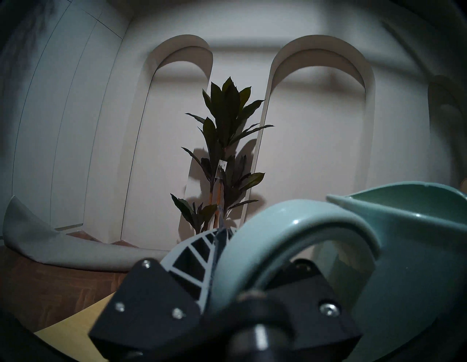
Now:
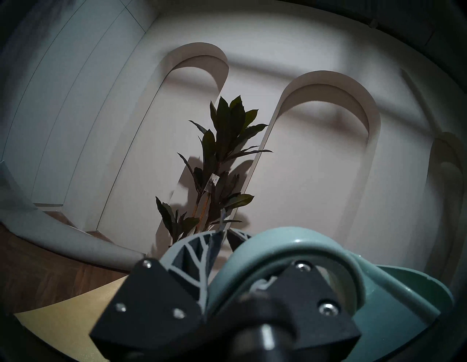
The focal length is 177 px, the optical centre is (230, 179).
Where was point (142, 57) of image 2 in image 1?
[125, 64]
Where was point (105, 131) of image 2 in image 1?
[107, 143]
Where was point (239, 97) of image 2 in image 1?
[229, 79]
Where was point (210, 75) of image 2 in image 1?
[195, 65]
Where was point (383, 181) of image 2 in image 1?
[388, 132]
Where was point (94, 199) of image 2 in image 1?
[112, 210]
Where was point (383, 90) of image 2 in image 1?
[369, 44]
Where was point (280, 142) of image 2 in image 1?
[279, 115]
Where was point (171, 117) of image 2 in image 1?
[167, 115]
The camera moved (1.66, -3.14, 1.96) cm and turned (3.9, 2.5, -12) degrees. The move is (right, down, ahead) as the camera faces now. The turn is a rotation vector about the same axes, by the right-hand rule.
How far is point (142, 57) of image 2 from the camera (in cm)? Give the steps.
In image 1: (125, 64)
Lens distortion: too large to triangulate
Depth by eye ≈ 170.6 cm
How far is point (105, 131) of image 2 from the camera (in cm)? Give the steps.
In image 1: (107, 143)
Lens distortion: too large to triangulate
Depth by eye ≈ 162.2 cm
